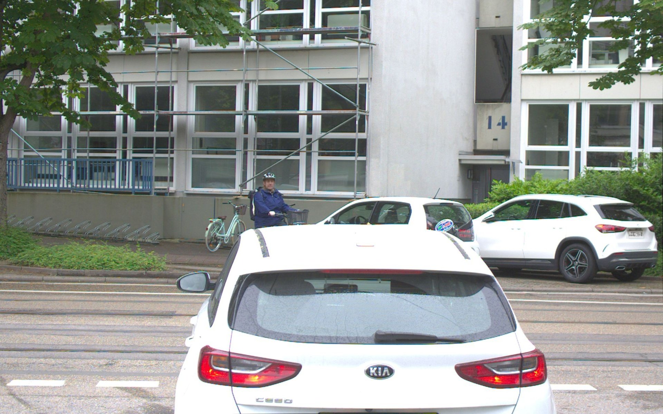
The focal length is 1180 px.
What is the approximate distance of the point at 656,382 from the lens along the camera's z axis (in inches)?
399

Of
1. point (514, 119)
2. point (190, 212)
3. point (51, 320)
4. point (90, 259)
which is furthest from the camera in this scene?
point (514, 119)

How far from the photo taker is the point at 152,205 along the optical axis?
3000 centimetres

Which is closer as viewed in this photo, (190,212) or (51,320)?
(51,320)

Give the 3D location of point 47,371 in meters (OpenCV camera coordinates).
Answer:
(-2.39, 1.42, 10.03)

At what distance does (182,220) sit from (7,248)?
8.67 meters

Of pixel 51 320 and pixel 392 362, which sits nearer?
pixel 392 362

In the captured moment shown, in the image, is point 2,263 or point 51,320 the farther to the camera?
point 2,263

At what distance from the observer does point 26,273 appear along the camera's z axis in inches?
769

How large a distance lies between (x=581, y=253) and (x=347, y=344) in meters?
16.7

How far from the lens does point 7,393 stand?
9029 millimetres

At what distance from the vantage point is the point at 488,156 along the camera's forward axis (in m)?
34.7

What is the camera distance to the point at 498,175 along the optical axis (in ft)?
118

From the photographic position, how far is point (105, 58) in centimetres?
2634

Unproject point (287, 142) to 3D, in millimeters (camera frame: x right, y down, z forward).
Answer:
(-1271, -1845, 36200)

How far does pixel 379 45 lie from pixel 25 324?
1784 cm

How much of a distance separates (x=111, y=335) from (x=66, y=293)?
182 inches

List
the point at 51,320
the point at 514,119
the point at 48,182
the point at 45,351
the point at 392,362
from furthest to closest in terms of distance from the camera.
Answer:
the point at 514,119, the point at 48,182, the point at 51,320, the point at 45,351, the point at 392,362

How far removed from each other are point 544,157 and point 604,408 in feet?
91.6

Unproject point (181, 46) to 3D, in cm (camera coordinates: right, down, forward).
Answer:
(-391, -414, 3138)

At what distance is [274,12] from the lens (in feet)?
99.2

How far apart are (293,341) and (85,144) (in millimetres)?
28545

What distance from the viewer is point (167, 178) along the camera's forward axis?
31866 millimetres
